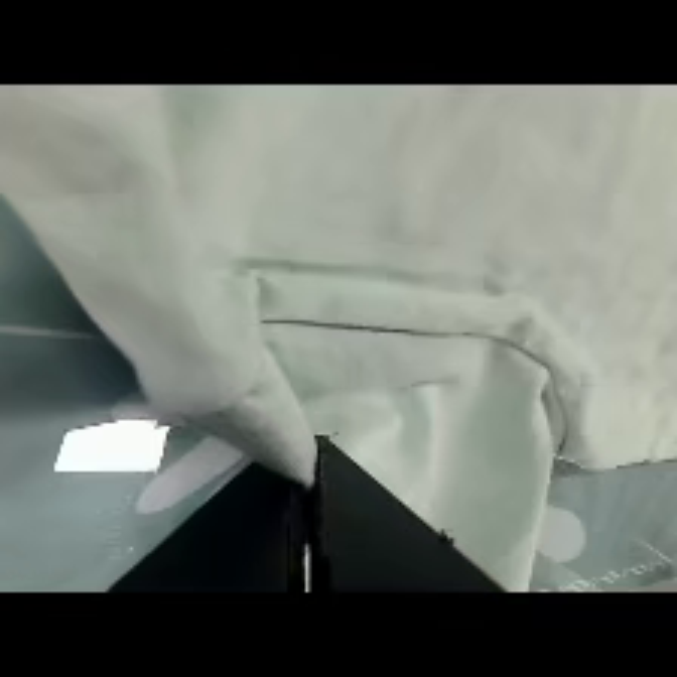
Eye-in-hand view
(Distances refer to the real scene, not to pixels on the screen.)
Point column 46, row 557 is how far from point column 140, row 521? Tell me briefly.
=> Roughly 0.9 in.
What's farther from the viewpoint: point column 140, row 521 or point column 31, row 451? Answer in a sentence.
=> It would be point column 140, row 521.
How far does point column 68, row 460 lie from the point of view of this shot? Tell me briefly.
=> Roughly 6.1 in from the viewpoint.
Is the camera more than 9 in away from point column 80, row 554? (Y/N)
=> N.
